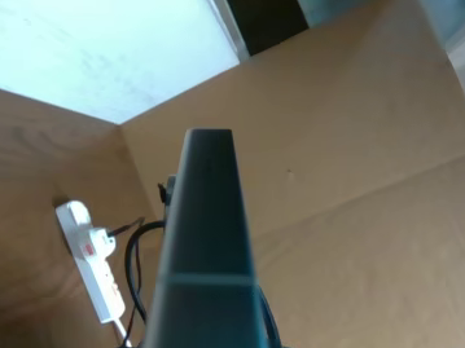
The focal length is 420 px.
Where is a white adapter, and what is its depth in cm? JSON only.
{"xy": [91, 245], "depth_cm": 66.6}
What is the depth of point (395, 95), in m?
0.931
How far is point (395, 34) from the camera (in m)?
0.922
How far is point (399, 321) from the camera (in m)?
0.949
